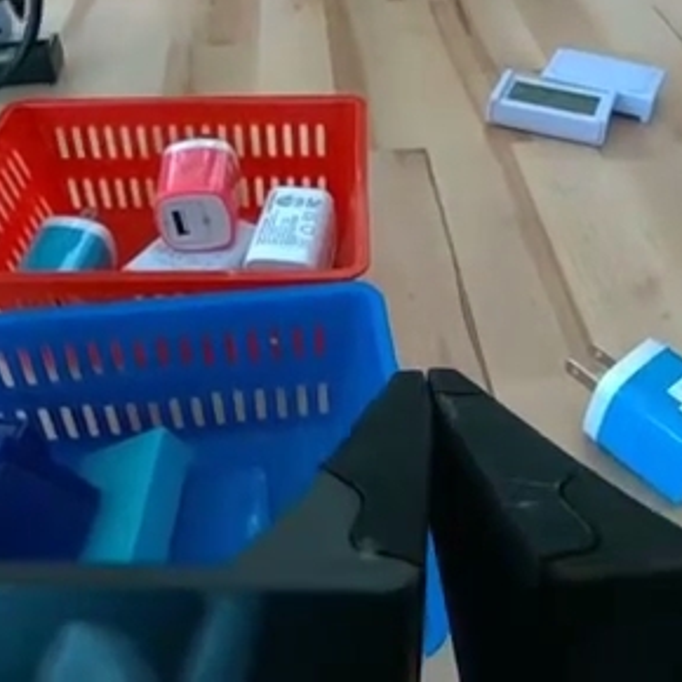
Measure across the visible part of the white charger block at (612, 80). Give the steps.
Actual span ≈ 6.2 cm
Edges: (554, 59), (657, 96)
Span in the image = √((657 - 554)² + (96 - 59)²) = 109 px
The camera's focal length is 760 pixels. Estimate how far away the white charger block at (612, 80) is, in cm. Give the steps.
Depth = focal length × actual span / span in the image = 760 × 6.2 / 109 = 43.2 cm
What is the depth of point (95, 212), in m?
0.33
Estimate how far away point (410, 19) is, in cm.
50.4
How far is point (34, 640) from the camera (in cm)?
3.5
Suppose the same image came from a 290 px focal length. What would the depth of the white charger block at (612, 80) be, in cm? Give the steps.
Depth = focal length × actual span / span in the image = 290 × 6.2 / 109 = 16.5 cm
